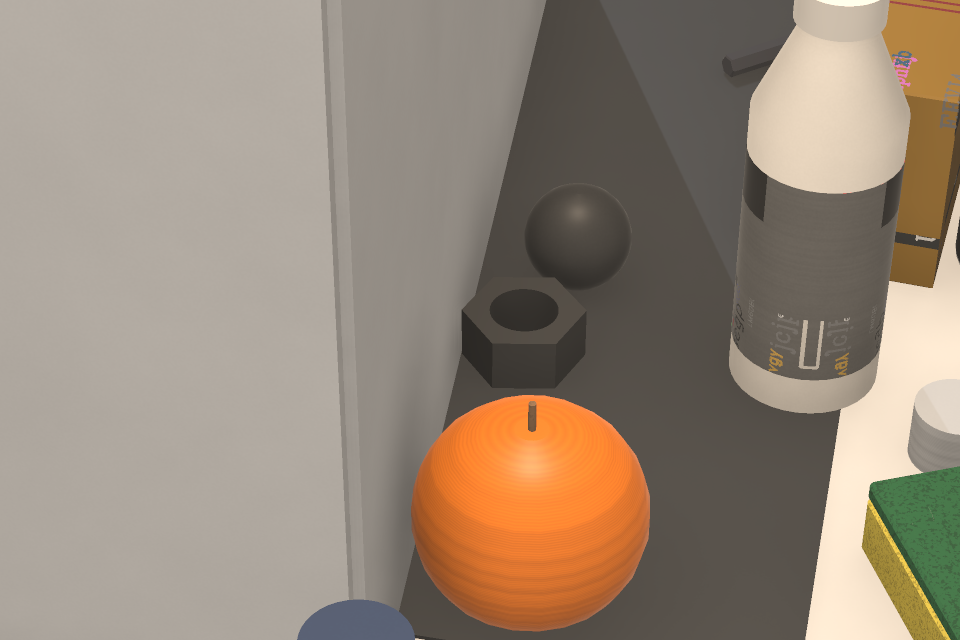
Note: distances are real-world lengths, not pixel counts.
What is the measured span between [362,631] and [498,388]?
248mm

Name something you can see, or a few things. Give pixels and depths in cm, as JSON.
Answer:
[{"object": "nut", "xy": [523, 332], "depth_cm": 84.4}]

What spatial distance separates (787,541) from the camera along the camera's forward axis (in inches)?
31.10

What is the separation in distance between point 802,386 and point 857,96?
115 millimetres

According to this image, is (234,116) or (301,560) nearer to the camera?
(234,116)

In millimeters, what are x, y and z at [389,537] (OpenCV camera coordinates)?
(-27, 66, 729)

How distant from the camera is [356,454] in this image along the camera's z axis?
0.658m

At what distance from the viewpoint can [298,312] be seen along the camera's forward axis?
62.2 cm

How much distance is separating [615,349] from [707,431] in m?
0.054

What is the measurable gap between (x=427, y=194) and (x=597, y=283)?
0.501 ft

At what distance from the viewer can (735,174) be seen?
956 millimetres

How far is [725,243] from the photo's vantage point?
0.920 meters

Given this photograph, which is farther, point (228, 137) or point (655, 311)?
point (655, 311)

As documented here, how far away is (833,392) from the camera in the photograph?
0.837 m

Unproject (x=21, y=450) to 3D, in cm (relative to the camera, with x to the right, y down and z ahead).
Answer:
(-12.7, 3.6, 66.7)

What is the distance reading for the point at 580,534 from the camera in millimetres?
716

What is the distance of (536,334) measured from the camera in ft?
2.766

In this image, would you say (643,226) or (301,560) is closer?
(301,560)
